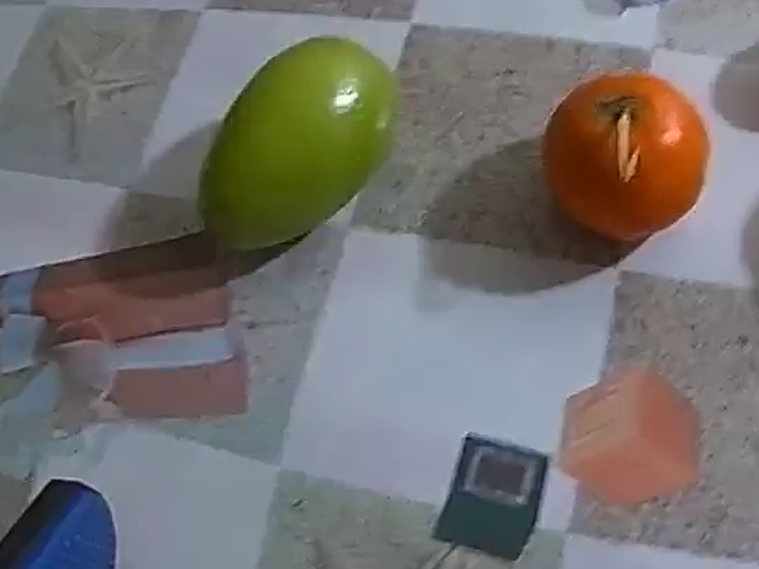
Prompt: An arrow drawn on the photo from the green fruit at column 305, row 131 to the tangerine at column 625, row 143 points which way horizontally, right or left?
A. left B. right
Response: B

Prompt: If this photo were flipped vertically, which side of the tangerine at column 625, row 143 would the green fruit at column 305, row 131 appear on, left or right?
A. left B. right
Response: A

